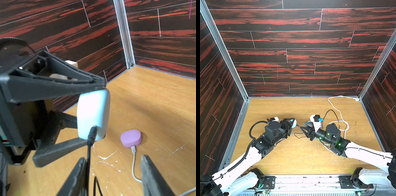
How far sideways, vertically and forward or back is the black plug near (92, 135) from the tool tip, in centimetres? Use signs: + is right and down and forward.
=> [-1.7, -0.1, 2.3]
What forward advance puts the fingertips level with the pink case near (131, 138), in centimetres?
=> 21.2
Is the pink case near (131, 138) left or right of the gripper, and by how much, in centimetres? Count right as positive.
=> 5.6
